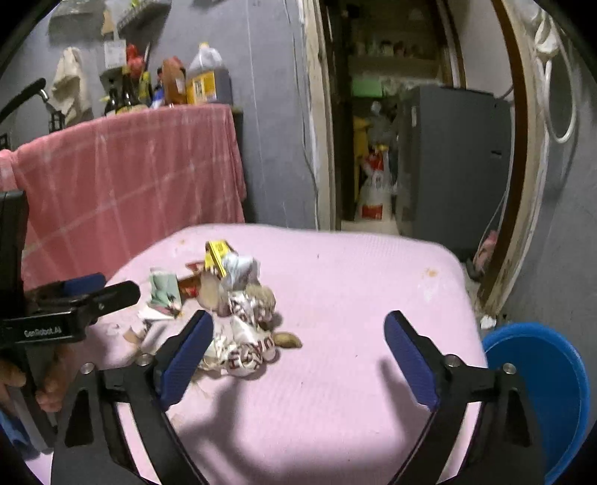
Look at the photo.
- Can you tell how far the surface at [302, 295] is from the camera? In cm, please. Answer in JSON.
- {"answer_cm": 21.5}
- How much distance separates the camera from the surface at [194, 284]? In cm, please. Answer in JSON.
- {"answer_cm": 22.3}
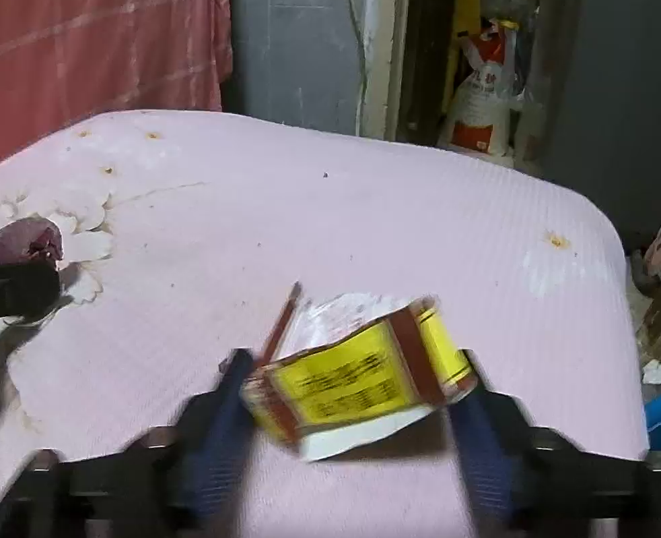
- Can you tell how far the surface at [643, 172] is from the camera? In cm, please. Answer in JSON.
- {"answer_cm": 79.8}
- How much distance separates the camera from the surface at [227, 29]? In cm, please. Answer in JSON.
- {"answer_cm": 53.8}
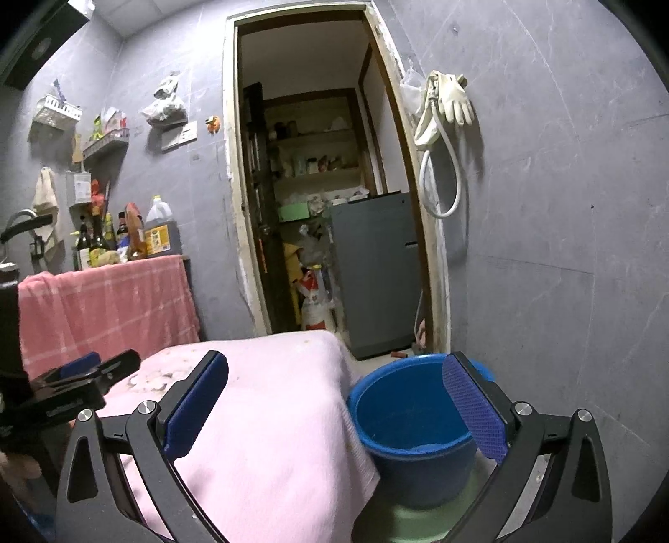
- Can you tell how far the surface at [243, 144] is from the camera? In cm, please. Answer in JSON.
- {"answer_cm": 92.2}
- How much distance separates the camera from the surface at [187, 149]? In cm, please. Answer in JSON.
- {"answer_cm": 81.3}
